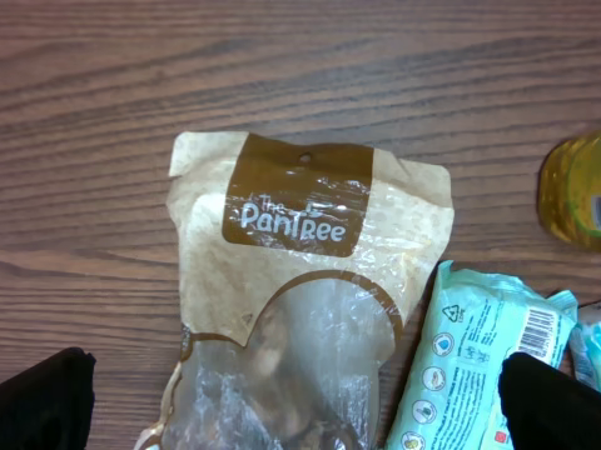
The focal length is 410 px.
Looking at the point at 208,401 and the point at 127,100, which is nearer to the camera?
the point at 208,401

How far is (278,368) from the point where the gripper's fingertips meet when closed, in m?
0.128

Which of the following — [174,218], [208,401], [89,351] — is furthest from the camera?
[89,351]

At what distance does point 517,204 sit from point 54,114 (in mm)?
269

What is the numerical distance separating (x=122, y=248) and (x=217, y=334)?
0.287 feet

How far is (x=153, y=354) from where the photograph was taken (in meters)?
0.242

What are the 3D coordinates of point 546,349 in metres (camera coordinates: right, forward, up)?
(0.131, 0.213, -0.066)

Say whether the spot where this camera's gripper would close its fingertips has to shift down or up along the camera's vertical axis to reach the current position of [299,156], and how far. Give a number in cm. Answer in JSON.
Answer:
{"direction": "up", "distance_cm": 7.0}

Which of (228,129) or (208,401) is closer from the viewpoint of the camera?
(208,401)

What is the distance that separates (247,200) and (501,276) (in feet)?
0.484

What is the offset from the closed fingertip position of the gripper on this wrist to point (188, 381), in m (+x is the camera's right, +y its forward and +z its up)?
(-0.054, 0.096, -0.039)

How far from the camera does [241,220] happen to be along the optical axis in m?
0.203

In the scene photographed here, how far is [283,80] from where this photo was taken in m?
0.227

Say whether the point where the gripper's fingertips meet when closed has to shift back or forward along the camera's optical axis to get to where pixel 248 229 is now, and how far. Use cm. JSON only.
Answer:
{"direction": "forward", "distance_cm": 10.9}

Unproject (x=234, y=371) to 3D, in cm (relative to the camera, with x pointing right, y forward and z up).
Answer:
(-3.1, 19.4, -7.0)

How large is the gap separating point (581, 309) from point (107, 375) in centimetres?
27.8

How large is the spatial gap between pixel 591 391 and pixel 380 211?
0.138m

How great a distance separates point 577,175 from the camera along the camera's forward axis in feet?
0.637

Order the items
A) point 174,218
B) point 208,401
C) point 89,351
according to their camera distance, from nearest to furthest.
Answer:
1. point 208,401
2. point 174,218
3. point 89,351

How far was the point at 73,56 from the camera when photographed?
0.754 feet

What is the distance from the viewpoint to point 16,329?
0.800ft

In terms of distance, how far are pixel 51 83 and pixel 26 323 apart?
142 mm

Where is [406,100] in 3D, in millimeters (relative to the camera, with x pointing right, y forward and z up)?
(59, 225, 70)

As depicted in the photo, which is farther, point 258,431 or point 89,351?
point 89,351

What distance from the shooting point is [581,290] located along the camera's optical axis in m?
0.231

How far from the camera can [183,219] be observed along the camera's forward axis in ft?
0.667

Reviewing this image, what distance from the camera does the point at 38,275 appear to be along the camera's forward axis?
0.790 feet
